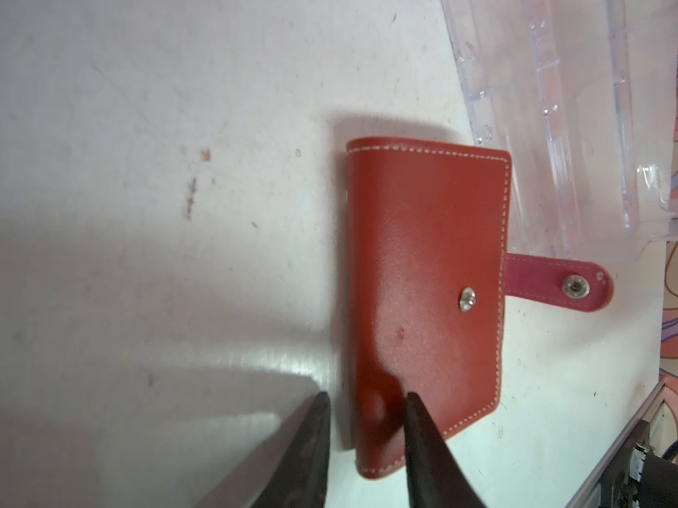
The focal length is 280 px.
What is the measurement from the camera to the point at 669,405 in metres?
0.500

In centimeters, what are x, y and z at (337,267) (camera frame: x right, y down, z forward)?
(0.0, 0.4, 9.9)

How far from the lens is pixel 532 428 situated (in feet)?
0.613

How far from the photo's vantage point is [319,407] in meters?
0.086

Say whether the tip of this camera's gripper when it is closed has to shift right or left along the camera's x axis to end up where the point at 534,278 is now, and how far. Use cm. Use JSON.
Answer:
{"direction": "right", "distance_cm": 7.9}

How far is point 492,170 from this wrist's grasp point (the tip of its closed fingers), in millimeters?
94

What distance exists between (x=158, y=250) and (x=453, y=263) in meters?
0.089

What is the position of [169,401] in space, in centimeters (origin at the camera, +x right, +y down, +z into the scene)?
(-4.2, 3.5, 7.6)

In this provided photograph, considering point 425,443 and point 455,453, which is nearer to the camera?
point 425,443

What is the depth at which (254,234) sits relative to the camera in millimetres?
84

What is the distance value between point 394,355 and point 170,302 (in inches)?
2.59

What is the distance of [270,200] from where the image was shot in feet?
0.280

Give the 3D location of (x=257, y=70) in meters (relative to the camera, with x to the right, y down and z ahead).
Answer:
(-0.022, -0.048, 0.081)

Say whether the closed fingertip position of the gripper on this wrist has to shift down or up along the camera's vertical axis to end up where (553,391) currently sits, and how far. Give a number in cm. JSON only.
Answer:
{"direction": "down", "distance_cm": 5.0}

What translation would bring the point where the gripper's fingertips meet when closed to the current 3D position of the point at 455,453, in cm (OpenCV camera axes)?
(5.1, 4.5, 4.6)

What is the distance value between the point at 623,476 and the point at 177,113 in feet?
1.658

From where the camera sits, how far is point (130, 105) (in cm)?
6.8

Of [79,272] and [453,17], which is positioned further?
[453,17]

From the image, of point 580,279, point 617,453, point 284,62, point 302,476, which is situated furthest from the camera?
point 617,453

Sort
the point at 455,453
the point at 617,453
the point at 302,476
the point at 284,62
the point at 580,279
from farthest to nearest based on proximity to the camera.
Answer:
1. the point at 617,453
2. the point at 455,453
3. the point at 580,279
4. the point at 284,62
5. the point at 302,476

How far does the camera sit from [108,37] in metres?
0.066

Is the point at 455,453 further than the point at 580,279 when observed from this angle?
Yes

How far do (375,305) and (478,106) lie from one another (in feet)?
0.357

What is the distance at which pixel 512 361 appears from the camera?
0.168m

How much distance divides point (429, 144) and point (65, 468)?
0.389 feet

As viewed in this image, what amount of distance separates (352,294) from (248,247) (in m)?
0.035

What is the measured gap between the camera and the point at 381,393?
0.303 feet
